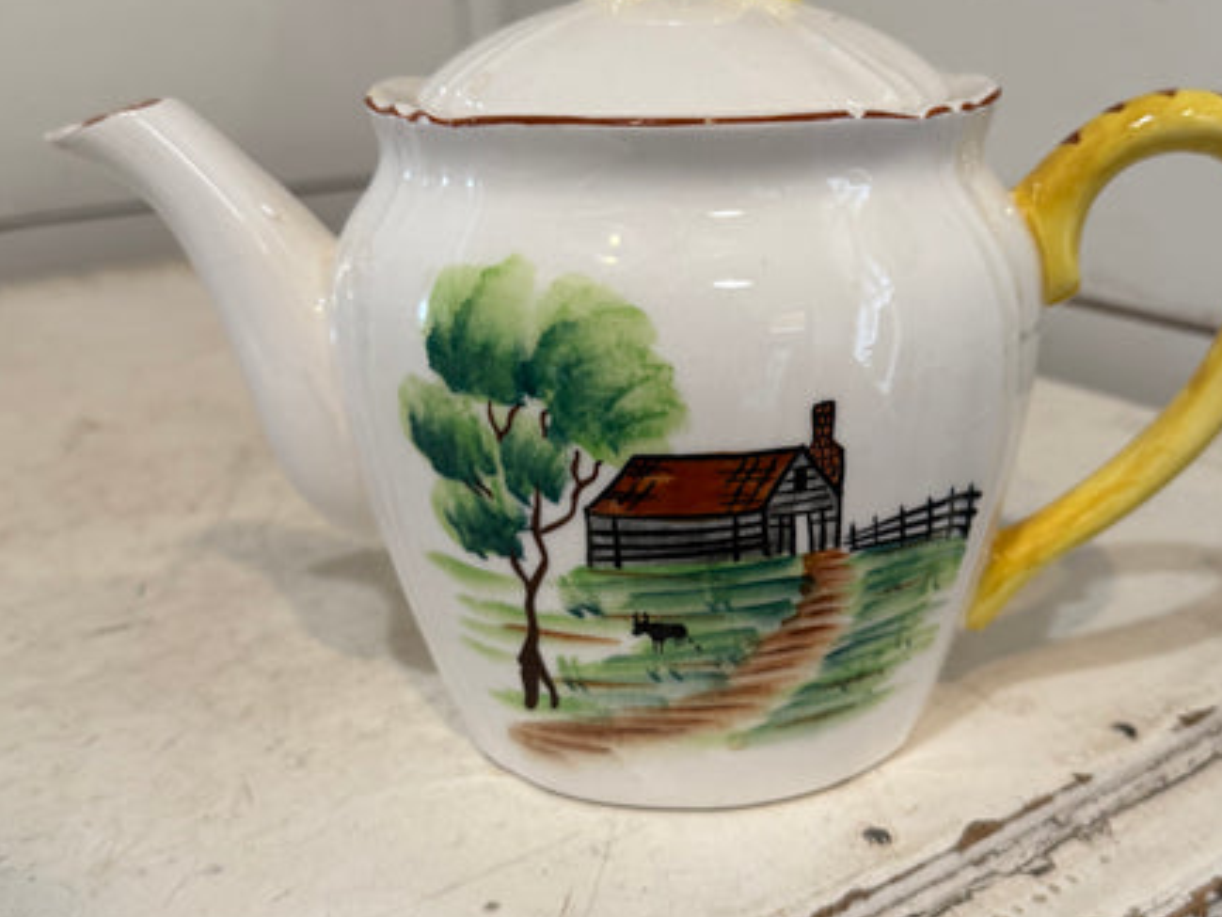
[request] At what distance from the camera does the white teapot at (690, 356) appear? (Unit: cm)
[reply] 32.4 cm
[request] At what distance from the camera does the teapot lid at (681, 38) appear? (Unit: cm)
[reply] 34.7 cm
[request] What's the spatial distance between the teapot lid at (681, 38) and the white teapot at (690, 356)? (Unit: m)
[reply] 0.060 m
